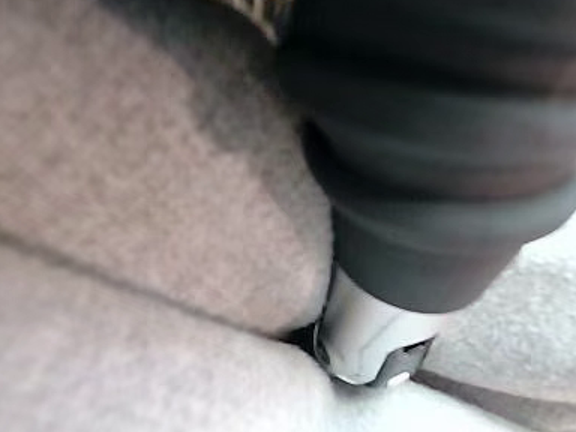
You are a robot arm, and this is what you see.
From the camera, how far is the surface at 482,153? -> approx. 7 centimetres
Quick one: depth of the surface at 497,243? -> approx. 8 centimetres
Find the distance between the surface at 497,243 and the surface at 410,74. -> approx. 3 centimetres
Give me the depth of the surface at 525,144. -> approx. 6 centimetres
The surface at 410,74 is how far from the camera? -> approx. 6 centimetres
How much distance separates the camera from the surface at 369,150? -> approx. 7 centimetres
